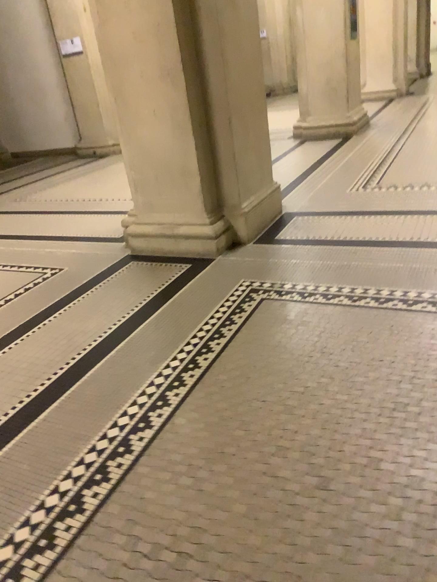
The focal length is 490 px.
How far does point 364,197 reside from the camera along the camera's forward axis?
152 inches

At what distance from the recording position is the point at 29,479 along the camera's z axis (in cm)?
158

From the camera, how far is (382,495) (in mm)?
1327

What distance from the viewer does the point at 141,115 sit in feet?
10.1

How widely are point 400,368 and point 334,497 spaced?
667 millimetres

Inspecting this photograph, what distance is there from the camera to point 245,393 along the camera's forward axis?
183 cm

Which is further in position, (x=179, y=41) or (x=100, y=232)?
(x=100, y=232)

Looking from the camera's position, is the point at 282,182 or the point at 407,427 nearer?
the point at 407,427

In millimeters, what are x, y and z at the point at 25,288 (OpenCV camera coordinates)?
(-1260, 27, 3176)

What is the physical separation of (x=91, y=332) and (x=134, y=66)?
1652 mm

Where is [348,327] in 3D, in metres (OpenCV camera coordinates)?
(0.58, 0.19, 2.14)

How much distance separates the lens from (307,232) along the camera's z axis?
3373 mm

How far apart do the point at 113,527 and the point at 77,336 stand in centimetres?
122

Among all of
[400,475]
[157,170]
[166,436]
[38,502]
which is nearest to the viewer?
[400,475]

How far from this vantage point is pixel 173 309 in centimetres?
258

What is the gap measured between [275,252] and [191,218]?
604 mm

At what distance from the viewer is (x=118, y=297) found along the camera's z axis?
2812mm

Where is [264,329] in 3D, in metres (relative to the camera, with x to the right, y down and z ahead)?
(0.21, 0.21, 2.23)

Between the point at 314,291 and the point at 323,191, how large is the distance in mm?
1976

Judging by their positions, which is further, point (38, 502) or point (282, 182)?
point (282, 182)

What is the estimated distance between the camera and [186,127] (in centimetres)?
297

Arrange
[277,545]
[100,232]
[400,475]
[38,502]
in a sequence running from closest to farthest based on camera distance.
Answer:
1. [277,545]
2. [400,475]
3. [38,502]
4. [100,232]

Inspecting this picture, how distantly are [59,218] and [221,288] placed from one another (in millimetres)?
2700
